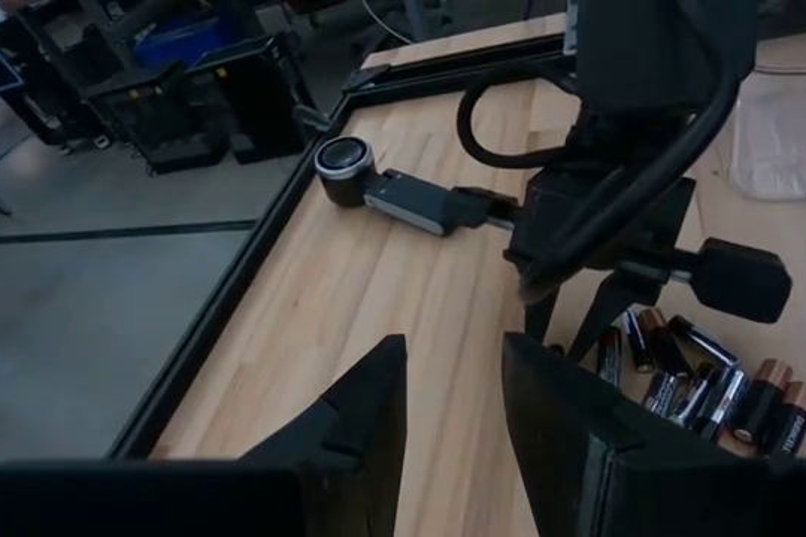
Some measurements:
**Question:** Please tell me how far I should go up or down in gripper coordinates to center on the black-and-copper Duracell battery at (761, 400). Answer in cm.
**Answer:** The TCP, moving up or down in the gripper's own frame to center on the black-and-copper Duracell battery at (761, 400), needs to go 9.2 cm down.

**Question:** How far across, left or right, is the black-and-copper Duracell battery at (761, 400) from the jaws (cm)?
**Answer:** For the black-and-copper Duracell battery at (761, 400): 17.6 cm right.

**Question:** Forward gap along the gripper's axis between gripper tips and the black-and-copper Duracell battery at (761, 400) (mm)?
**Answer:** Approx. 115 mm.

